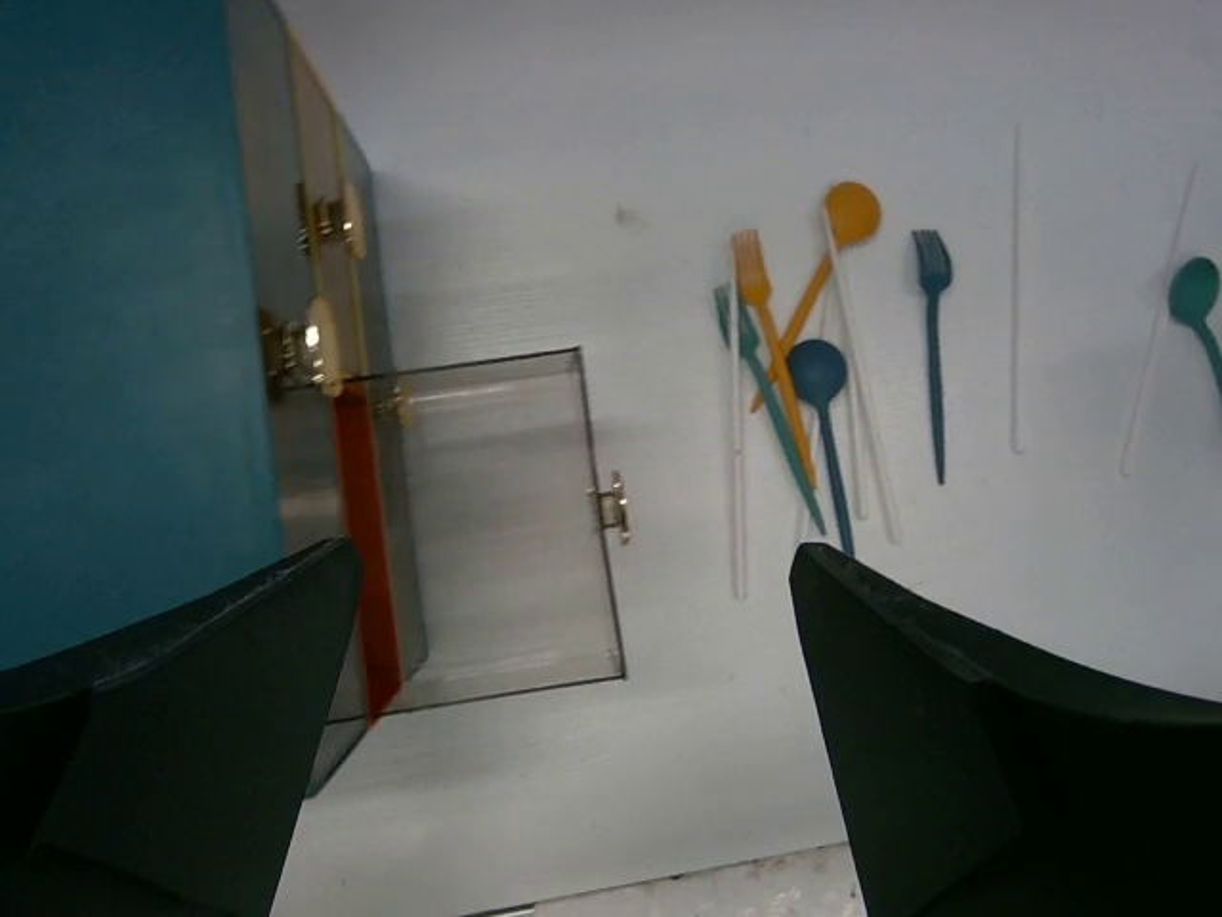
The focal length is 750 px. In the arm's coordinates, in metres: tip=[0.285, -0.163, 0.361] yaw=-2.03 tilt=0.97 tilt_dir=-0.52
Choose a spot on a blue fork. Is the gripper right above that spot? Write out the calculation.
Blue fork: pixel (934, 344)
Going straight down, the gripper lands at: (550, 538)
Offset right in the picture ≈ 0.261 m
Offset up in the picture ≈ 0.133 m
Picture right, in the arm's axes = (cos(yaw), sin(yaw)) = (cos(-2.03), sin(-2.03)) = (-0.443, -0.896)
Picture up, in the arm's axes = (-sin(yaw), cos(yaw)) = (0.896, -0.443)
Move = offset right * picture right + offset up * picture up = 0.261 * (-0.443, -0.896) + 0.133 * (0.896, -0.443) = (0.004, -0.293) m
New position = tip + move = (0.285, -0.163) + (0.004, -0.293) = (0.289, -0.456) m
Length of the move = sqrt(0.004^2 + (-0.293)^2) = 0.293 m
Lined up (within 0.02 m)? 0.293 >= 0.02, so no
